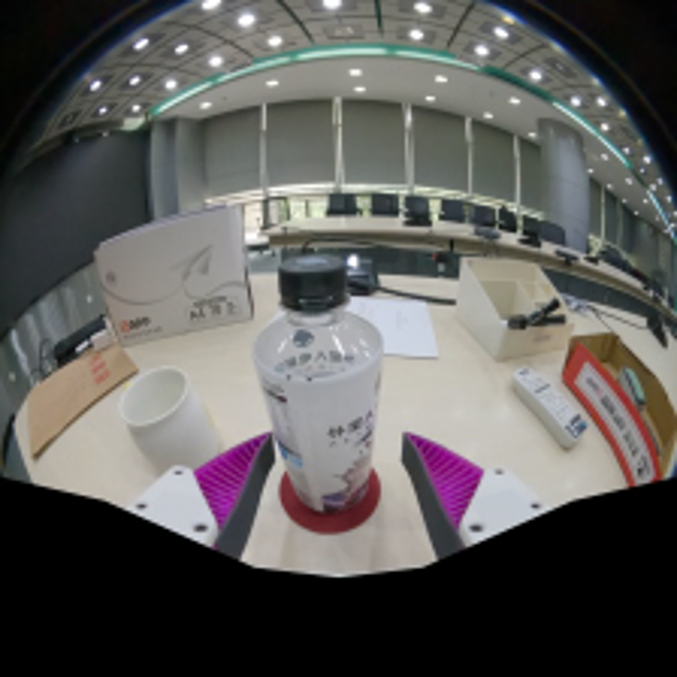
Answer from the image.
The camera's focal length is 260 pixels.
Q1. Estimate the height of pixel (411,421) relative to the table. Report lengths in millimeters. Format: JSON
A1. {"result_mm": 0}

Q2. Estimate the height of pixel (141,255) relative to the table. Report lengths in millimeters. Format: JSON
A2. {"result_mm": 178}

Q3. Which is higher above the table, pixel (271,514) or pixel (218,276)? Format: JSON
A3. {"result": "pixel (218,276)"}

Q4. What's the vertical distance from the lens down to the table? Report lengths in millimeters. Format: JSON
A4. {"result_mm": 224}

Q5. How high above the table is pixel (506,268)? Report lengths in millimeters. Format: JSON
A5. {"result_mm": 109}

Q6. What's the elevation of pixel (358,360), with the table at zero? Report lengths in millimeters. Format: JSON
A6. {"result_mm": 156}

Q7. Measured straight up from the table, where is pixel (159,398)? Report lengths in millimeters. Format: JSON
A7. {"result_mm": 57}

